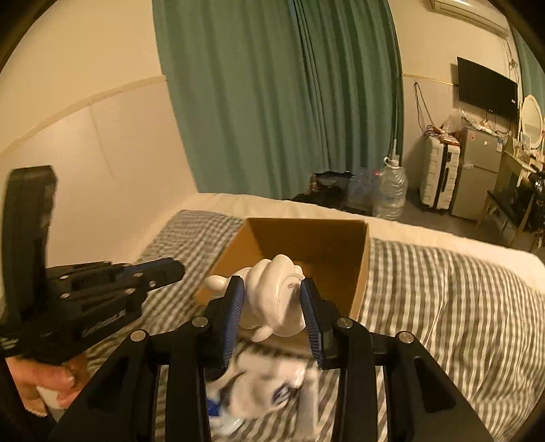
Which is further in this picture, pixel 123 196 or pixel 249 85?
pixel 249 85

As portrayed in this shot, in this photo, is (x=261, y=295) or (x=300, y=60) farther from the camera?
(x=300, y=60)

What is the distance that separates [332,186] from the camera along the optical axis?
2015 millimetres

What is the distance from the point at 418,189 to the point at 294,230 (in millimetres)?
2188

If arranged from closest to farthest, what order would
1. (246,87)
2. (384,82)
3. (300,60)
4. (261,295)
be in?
(261,295)
(246,87)
(384,82)
(300,60)

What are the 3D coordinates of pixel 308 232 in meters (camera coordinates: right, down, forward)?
(0.066, 0.008, 0.369)

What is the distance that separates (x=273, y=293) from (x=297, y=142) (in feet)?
6.198

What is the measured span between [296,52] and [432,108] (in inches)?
57.96

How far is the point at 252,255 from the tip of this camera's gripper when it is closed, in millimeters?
303

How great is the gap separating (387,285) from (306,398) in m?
0.241

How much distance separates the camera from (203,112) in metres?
0.918

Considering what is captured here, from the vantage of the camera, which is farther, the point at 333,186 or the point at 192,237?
the point at 333,186

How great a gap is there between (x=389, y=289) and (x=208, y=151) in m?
1.008

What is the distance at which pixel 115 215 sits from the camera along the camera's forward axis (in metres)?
0.582

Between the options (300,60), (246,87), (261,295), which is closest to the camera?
(261,295)

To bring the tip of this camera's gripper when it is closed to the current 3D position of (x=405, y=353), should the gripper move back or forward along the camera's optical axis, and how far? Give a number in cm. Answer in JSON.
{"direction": "back", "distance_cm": 7.2}

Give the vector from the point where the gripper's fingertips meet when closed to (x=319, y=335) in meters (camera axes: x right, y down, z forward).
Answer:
(0.019, 0.008, -0.052)

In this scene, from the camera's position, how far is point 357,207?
1.827 meters

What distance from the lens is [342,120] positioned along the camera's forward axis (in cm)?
195.5

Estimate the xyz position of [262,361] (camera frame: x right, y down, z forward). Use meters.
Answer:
(-0.014, 0.203, 0.271)

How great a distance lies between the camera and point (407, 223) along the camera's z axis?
1510mm

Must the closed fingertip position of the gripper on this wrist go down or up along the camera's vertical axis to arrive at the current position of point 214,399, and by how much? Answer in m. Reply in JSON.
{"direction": "down", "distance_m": 0.230}

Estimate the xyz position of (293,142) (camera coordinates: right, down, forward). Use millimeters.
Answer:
(187, -754, 1738)

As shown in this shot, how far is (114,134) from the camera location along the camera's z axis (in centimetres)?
51.0

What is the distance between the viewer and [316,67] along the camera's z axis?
1707mm

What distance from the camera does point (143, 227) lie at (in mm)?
701

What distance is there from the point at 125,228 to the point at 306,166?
1789mm
